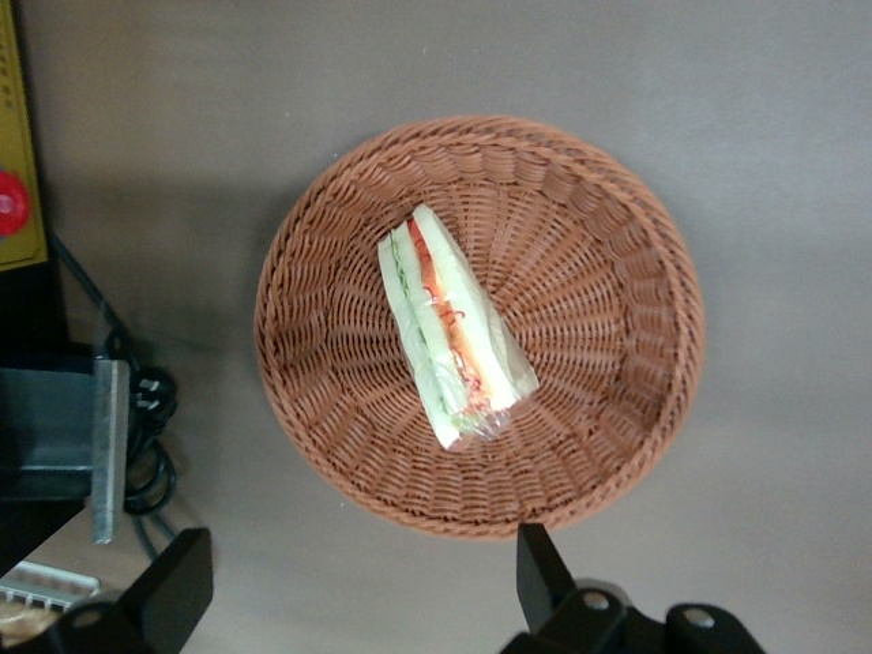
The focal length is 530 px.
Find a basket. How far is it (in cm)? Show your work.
Location: (577, 252)
Opposite edges: (255, 327), (702, 327)
Size in the image = 702 - 255 = 447 px
Real size ≈ 28.7 cm
Depth = focal length × real size / size in the image = 530 × 28.7 / 447 = 34.0 cm
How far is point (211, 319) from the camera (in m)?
0.421
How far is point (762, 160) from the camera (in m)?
0.343
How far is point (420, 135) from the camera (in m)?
0.309
